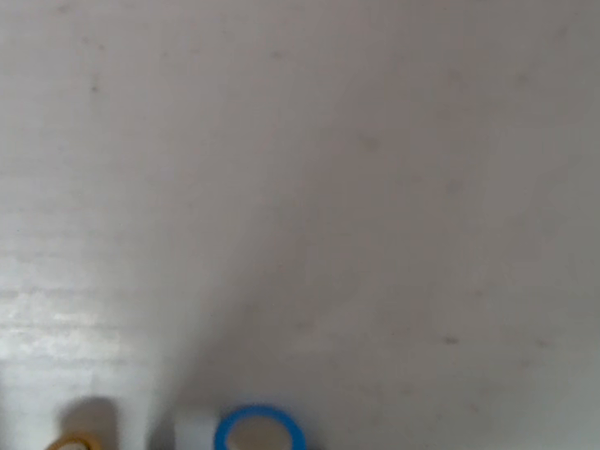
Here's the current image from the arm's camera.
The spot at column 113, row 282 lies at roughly eight centimetres from the camera.
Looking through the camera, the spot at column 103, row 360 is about nine centimetres away.
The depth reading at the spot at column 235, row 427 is nine centimetres.
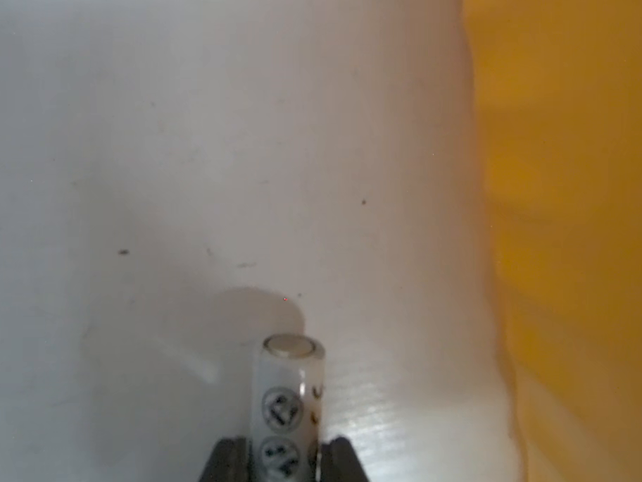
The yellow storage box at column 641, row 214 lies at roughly five centimetres from the camera.
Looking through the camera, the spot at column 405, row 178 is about ten centimetres away.
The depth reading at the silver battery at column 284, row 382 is nine centimetres.
